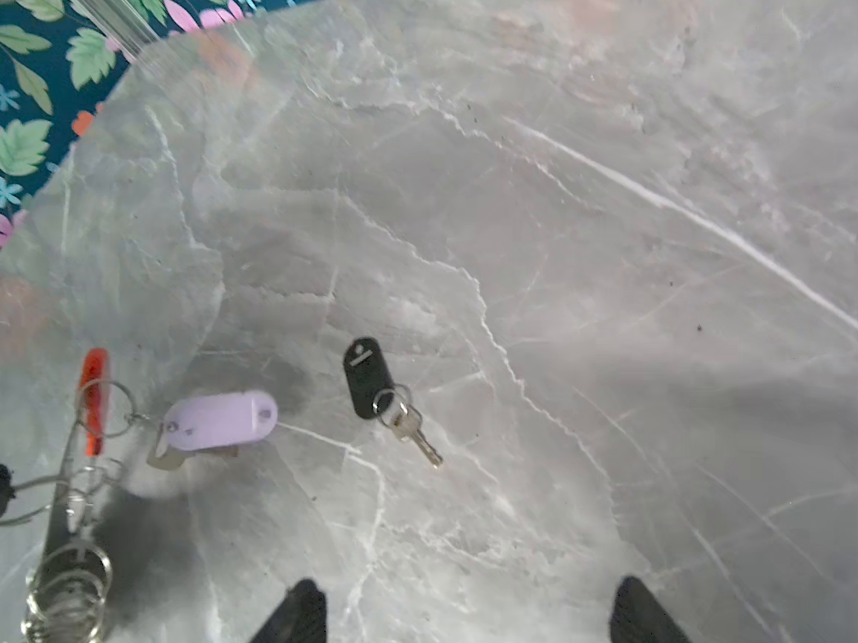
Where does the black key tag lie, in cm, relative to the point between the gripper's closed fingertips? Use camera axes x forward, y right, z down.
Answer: (17.1, -5.0, -2.1)
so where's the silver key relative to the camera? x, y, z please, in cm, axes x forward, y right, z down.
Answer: (24.3, -2.7, 4.8)
